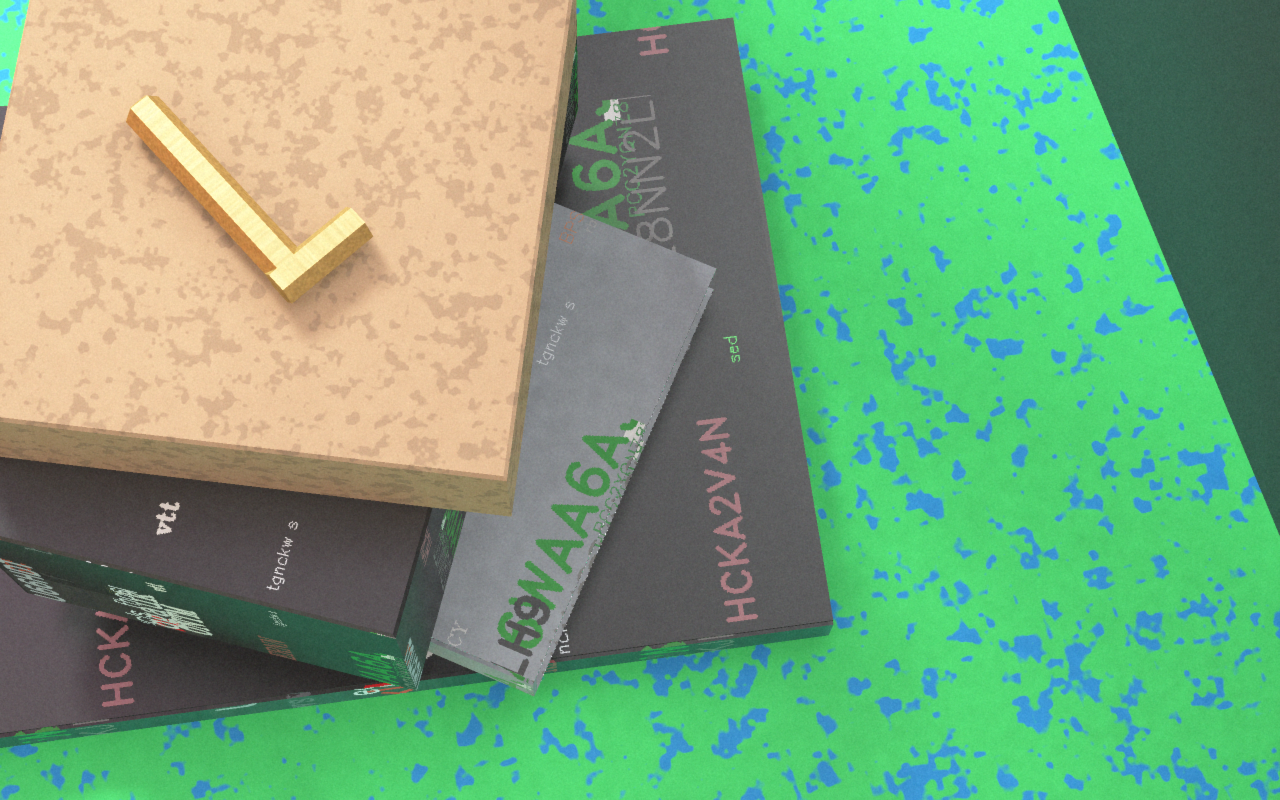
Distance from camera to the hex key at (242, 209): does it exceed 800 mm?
no
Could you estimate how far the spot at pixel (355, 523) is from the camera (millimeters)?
534 mm
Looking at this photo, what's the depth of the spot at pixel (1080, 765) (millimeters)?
622 mm
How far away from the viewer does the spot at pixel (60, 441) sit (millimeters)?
517 mm
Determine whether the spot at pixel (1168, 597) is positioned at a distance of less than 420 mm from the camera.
no
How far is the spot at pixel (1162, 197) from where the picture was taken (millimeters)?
649 mm
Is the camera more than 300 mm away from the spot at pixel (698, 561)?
yes
